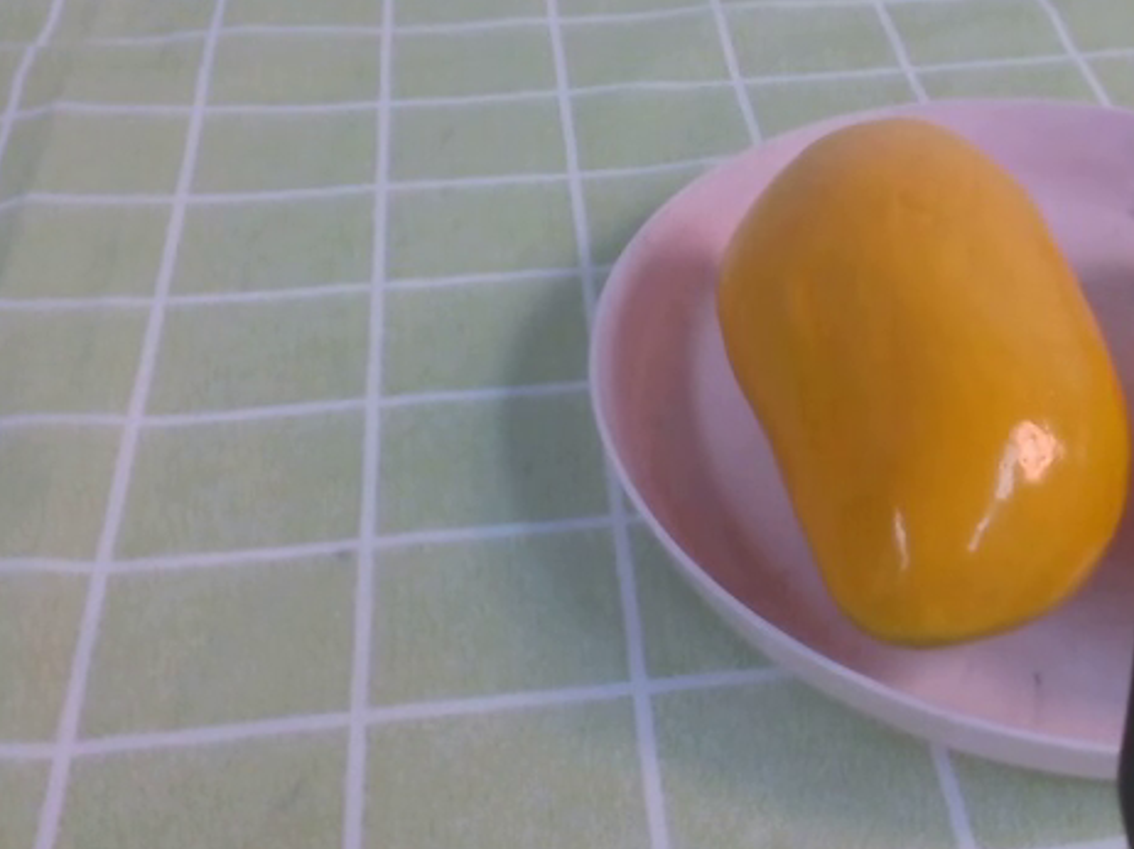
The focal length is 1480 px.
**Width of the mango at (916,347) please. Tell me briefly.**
Close to 0.061 metres.

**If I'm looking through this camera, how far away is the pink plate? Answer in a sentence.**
The camera is 0.357 metres from the pink plate.

